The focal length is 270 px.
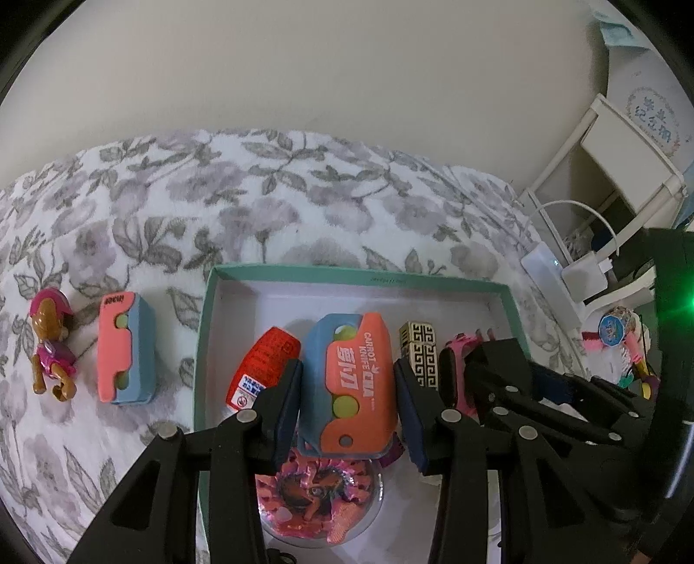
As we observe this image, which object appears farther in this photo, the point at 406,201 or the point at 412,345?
the point at 406,201

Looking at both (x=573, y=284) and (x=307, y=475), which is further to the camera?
(x=573, y=284)

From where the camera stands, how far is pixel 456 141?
330mm

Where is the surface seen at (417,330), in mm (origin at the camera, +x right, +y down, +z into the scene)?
(47, 21, 170)

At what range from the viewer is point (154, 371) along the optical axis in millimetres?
123

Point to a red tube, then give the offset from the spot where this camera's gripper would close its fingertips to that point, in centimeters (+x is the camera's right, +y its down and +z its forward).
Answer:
(265, 367), offset (-4.2, 0.1, 0.1)

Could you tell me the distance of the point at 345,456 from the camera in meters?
0.096

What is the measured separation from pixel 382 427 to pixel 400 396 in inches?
0.58

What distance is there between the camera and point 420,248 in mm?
232

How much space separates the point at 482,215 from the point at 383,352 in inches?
10.86

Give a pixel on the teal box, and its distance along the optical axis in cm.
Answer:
(360, 274), 17.0 cm

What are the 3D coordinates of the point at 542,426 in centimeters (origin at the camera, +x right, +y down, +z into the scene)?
(7.9, 5.2, 7.6)

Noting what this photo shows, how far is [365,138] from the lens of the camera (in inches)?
12.36

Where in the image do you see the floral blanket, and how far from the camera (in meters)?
(282, 195), 0.217 meters

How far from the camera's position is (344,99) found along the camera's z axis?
0.265 meters

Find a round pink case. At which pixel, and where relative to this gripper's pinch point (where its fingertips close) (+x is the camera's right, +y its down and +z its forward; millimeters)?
[317,495], offset (-13, 58, -30)

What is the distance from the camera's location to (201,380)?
118 mm

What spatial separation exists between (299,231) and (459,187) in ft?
0.716

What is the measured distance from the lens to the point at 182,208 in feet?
0.609

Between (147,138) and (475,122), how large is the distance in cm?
45.2
